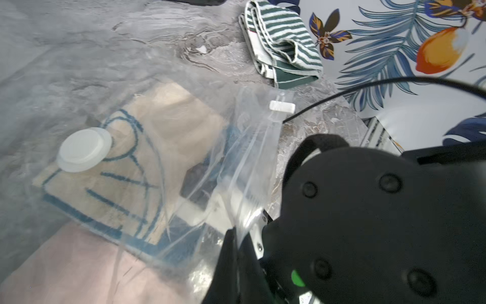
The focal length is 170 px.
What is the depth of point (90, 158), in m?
0.211
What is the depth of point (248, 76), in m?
0.371
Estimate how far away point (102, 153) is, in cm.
22.1
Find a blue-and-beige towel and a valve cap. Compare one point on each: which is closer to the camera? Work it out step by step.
Blue-and-beige towel: pixel (157, 137), depth ≈ 25.9 cm
Valve cap: pixel (84, 150), depth ≈ 21.3 cm
Compare the depths: 21.3 < 25.9
Closer: valve cap
